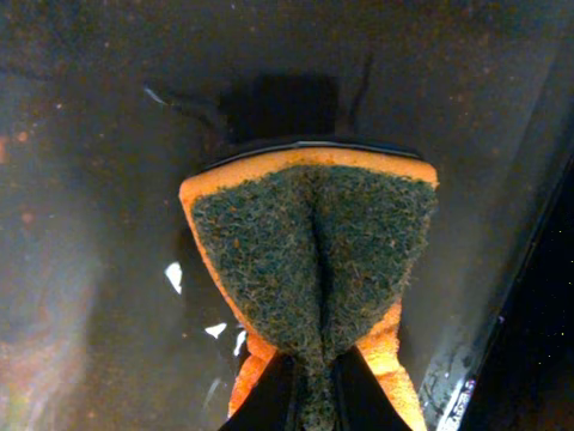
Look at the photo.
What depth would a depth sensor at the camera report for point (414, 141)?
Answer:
0.10 meters
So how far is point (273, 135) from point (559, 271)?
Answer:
0.09 meters
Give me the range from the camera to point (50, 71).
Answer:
0.10 meters
